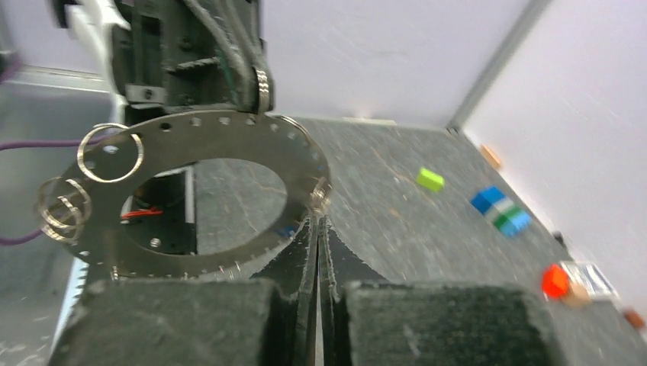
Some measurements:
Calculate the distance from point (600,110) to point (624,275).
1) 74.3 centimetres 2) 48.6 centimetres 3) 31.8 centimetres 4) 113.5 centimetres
3
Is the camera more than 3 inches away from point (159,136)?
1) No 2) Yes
2
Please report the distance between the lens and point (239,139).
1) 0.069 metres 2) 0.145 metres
2
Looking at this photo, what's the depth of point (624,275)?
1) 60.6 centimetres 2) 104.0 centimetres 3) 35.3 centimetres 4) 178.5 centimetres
1
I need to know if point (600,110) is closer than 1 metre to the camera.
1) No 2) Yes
2
